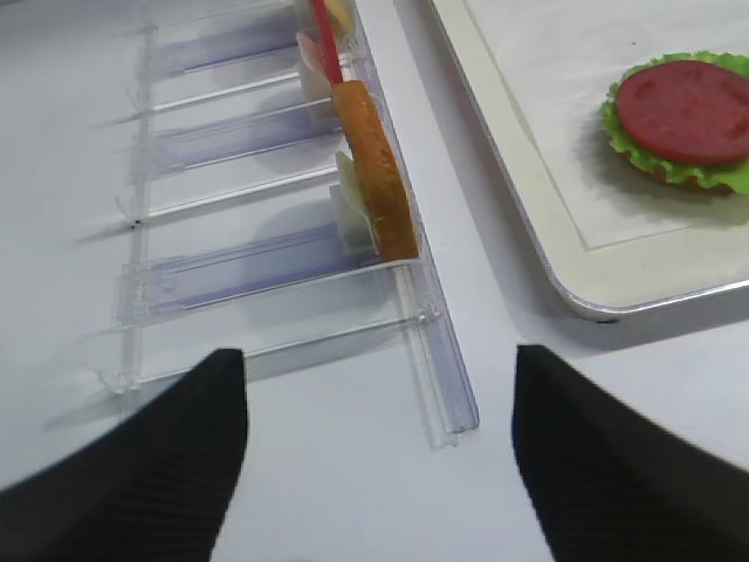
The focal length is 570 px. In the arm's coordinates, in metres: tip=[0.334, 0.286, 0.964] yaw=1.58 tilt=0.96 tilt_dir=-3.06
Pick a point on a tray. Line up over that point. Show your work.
Tray: at (550, 224)
Where the gripper would land: (414, 516)
Error right in the picture ≈ 0.086 m
Error up in the picture ≈ 0.152 m
Picture right, in the arm's axes = (cos(yaw), sin(yaw)) = (cos(1.58), sin(1.58)) = (-0.009, 1.000)
Picture up, in the arm's axes = (-sin(yaw), cos(yaw)) = (-1.000, -0.009)
Move = error right × picture right + error up × picture up = 0.086 × (-0.009, 1.000) + 0.152 × (-1.000, -0.009) = (-0.153, 0.085) m
Goal = tip + move = (0.334, 0.286) + (-0.153, 0.085) = (0.181, 0.371) m
Length of the move = √((-0.153)² + 0.085²) = 0.175 m
Lined up already (within 0.02 m)? 0.175 ≥ 0.02, so no
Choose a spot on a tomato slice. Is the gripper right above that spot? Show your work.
Tomato slice: at (685, 111)
Where the gripper would land: (414, 516)
Error right in the picture ≈ 0.165 m
Error up in the picture ≈ 0.202 m
Picture right, in the arm's axes = (cos(yaw), sin(yaw)) = (cos(1.58), sin(1.58)) = (-0.009, 1.000)
Picture up, in the arm's axes = (-sin(yaw), cos(yaw)) = (-1.000, -0.009)
Move = error right × picture right + error up × picture up = 0.165 × (-0.009, 1.000) + 0.202 × (-1.000, -0.009) = (-0.203, 0.163) m
Goal = tip + move = (0.334, 0.286) + (-0.203, 0.163) = (0.131, 0.449) m
Length of the move = √((-0.203)² + 0.163²) = 0.260 m
Lined up (within 0.02 m)? 0.260 ≥ 0.02, so no
